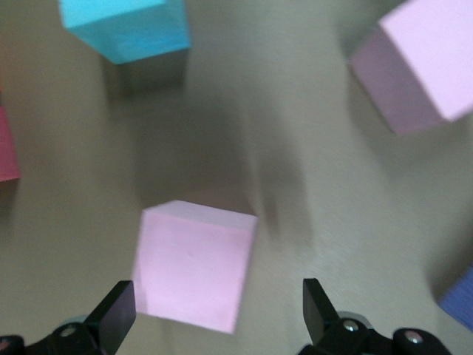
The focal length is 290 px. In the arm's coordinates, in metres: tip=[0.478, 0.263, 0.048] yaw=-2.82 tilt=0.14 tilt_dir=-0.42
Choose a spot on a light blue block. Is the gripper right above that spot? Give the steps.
Light blue block: at (127, 31)
Where the gripper would land: (219, 282)
Offset right in the picture ~ -0.059 m
Offset up in the picture ~ 0.155 m
Picture right, in the arm's axes = (cos(yaw), sin(yaw)) = (cos(-2.82), sin(-2.82)) = (-0.949, -0.316)
Picture up, in the arm's axes = (-sin(yaw), cos(yaw)) = (0.316, -0.949)
Move = offset right * picture right + offset up * picture up = -0.059 * (-0.949, -0.316) + 0.155 * (0.316, -0.949) = (0.105, -0.128) m
Goal = tip + move = (0.478, 0.263) + (0.105, -0.128) = (0.583, 0.135) m
Distance to move = sqrt(0.105**2 + (-0.128)**2) = 0.166 m
Lined up (within 0.02 m)? 0.166 >= 0.02, so no
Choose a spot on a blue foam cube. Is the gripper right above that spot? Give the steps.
Blue foam cube: at (457, 301)
Where the gripper would land: (219, 282)
Offset right in the picture ~ 0.153 m
Offset up in the picture ~ -0.024 m
Picture right, in the arm's axes = (cos(yaw), sin(yaw)) = (cos(-2.82), sin(-2.82)) = (-0.949, -0.316)
Picture up, in the arm's axes = (-sin(yaw), cos(yaw)) = (0.316, -0.949)
Move = offset right * picture right + offset up * picture up = 0.153 * (-0.949, -0.316) + (-0.024) * (0.316, -0.949) = (-0.153, -0.026) m
Goal = tip + move = (0.478, 0.263) + (-0.153, -0.026) = (0.325, 0.237) m
Distance to move = sqrt((-0.153)**2 + (-0.026)**2) = 0.155 m
Lined up (within 0.02 m)? 0.155 >= 0.02, so no
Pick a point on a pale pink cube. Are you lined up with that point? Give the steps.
Pale pink cube: at (412, 64)
Where the gripper would land: (219, 282)
Offset right in the picture ~ 0.105 m
Offset up in the picture ~ 0.118 m
Picture right, in the arm's axes = (cos(yaw), sin(yaw)) = (cos(-2.82), sin(-2.82)) = (-0.949, -0.316)
Picture up, in the arm's axes = (-sin(yaw), cos(yaw)) = (0.316, -0.949)
Move = offset right * picture right + offset up * picture up = 0.105 * (-0.949, -0.316) + 0.118 * (0.316, -0.949) = (-0.062, -0.145) m
Goal = tip + move = (0.478, 0.263) + (-0.062, -0.145) = (0.416, 0.118) m
Distance to move = sqrt((-0.062)**2 + (-0.145)**2) = 0.158 m
Lined up (within 0.02 m)? 0.158 >= 0.02, so no
